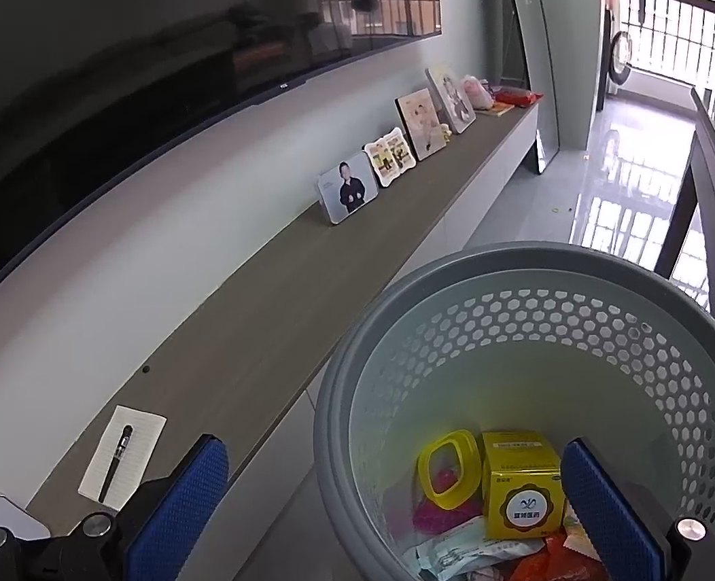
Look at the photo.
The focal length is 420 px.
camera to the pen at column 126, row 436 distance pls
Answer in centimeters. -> 59.5
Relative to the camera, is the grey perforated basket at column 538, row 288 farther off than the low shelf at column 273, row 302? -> no
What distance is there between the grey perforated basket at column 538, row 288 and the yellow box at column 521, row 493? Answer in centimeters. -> 16.5
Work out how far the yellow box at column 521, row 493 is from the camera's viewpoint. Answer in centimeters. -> 28.6
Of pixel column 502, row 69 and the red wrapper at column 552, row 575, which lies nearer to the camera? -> red wrapper at column 552, row 575
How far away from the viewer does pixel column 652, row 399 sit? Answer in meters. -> 0.259
